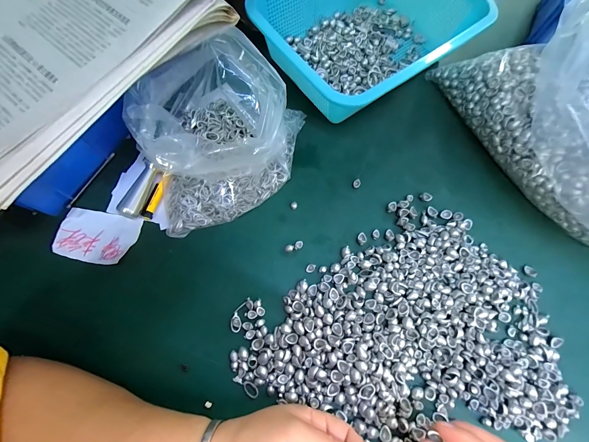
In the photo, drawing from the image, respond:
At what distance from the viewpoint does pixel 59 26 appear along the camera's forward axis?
0.227 meters

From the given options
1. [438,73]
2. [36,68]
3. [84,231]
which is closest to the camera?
[36,68]

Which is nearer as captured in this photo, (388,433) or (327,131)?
(388,433)

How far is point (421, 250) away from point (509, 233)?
116 mm

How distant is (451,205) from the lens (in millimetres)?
331

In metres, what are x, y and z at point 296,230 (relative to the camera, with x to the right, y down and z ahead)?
(0.002, 0.011, 0.311)

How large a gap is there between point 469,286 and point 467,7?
34.9 centimetres

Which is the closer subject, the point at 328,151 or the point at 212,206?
the point at 212,206

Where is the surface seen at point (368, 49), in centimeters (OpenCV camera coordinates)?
(10.1, -23.5, 38.1)

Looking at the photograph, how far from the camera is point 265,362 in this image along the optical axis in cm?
26.0

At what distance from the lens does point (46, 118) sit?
0.207m

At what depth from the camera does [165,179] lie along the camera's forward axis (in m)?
0.303

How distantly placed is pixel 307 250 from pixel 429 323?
0.142 metres

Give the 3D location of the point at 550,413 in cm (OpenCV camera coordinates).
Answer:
(24.2, 18.2, 26.4)

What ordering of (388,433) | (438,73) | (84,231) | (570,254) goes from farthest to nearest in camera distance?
(438,73)
(570,254)
(84,231)
(388,433)

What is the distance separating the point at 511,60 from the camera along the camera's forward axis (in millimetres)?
330

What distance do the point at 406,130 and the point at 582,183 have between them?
0.182m

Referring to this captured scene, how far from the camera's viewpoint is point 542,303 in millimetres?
306

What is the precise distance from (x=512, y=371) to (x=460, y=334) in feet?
0.176

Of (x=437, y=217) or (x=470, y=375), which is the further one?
(x=437, y=217)

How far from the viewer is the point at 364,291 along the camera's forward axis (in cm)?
28.9

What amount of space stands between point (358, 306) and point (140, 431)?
0.202m

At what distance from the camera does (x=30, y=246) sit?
0.294 meters
